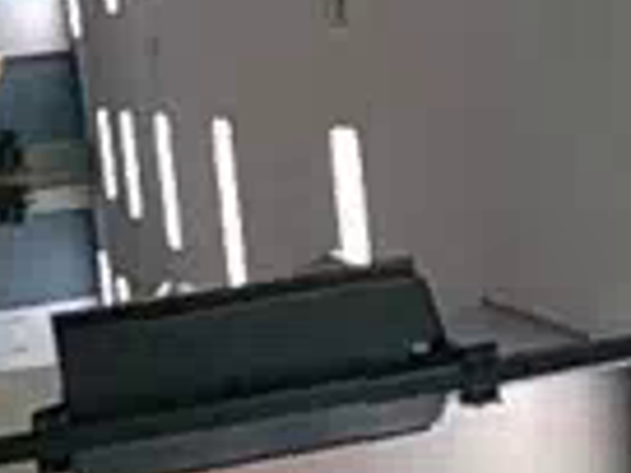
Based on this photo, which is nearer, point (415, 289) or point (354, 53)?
point (415, 289)

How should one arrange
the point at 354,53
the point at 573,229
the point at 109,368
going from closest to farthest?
the point at 109,368, the point at 573,229, the point at 354,53

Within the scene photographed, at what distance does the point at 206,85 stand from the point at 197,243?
1.400m

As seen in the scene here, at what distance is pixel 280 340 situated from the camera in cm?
189.0

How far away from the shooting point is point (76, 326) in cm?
180.3

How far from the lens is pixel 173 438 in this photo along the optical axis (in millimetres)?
1850

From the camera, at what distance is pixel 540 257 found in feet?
10.785

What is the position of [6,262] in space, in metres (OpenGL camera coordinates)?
(-3.513, -0.312, -11.110)

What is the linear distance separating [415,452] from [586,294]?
2.314ft

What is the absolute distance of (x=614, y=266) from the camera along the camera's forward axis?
291.0 centimetres

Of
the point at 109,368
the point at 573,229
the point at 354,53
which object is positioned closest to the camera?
the point at 109,368

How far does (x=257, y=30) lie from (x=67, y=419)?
445.7 centimetres

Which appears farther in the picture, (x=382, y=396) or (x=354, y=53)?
(x=354, y=53)

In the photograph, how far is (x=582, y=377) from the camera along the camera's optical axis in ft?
9.423

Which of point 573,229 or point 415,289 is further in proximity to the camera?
point 573,229

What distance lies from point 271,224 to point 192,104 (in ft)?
6.723

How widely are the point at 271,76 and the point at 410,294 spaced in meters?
3.953

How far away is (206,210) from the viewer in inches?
307.09

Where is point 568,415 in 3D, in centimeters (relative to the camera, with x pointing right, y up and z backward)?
(63.4, -46.3, -287.1)

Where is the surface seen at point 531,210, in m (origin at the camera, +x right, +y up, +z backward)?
(0.630, 0.084, -3.280)

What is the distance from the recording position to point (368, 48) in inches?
170.27

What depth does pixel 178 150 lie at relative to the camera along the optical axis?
27.200ft

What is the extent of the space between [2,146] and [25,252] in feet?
4.123
